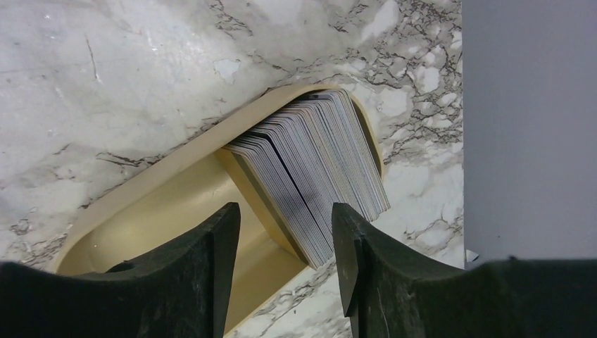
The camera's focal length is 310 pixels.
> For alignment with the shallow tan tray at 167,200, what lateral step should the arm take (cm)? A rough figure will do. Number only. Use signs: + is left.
7
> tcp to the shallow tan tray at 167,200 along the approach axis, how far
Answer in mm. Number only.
24
